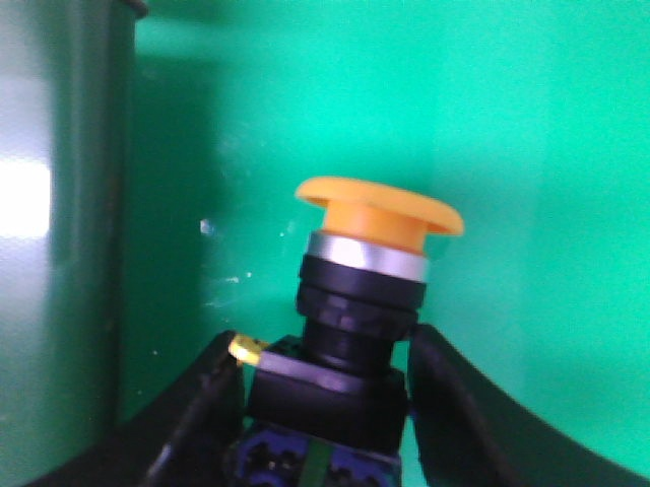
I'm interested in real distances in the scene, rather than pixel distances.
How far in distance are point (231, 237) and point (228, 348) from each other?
2.45 inches

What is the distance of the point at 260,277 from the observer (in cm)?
16.0

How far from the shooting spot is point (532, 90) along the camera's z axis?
0.561 feet

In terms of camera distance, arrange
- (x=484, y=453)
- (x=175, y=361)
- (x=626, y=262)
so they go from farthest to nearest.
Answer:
(x=626, y=262) → (x=175, y=361) → (x=484, y=453)

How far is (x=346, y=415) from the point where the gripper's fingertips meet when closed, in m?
0.02

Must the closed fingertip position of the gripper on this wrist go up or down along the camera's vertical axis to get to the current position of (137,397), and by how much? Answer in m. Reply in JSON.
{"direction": "down", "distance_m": 0.019}

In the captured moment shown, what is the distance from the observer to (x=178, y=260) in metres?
0.16

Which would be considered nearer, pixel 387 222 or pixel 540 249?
pixel 387 222

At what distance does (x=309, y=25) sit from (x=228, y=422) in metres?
0.12

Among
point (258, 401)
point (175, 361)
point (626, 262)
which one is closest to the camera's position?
point (258, 401)

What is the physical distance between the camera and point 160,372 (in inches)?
6.18

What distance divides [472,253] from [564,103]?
0.197ft

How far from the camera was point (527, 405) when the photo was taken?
0.579 feet

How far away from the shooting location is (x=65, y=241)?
91mm

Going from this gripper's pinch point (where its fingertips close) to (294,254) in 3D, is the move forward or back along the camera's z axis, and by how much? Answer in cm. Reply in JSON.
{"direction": "forward", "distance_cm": 4.5}

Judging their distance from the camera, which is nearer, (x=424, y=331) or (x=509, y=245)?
(x=424, y=331)

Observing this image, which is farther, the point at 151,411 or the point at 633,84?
the point at 633,84

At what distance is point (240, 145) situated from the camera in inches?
6.17

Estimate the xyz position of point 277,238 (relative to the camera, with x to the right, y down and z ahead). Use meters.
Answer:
(-0.014, 0.002, 0.160)

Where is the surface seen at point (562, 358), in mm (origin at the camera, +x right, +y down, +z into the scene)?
(84, 45, 177)

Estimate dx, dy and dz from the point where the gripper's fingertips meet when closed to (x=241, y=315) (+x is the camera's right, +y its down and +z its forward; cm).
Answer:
(-2.9, -0.5, 4.3)

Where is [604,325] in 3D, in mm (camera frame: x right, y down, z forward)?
(100, 33, 179)

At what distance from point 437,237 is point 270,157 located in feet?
0.20

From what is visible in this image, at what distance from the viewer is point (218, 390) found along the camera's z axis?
86 mm

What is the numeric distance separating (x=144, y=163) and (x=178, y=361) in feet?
0.20

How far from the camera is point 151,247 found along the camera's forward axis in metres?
0.15

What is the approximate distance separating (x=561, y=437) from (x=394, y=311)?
3.7 centimetres
